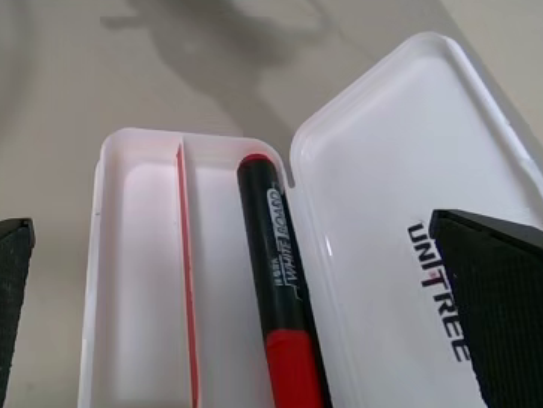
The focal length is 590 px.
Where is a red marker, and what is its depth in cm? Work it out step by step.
Pixel: (281, 290)
Edges: (257, 296), (304, 288)
Span in pixels = sqrt((304 - 257)**2 + (296 - 288)**2) = 48 px
Actual span ~ 1.9 cm
Depth = focal length * actual span / span in pixels = 590 * 1.9 / 48 = 23.4 cm
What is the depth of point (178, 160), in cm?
28.3
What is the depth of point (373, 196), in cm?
23.0
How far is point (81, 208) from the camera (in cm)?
26.6
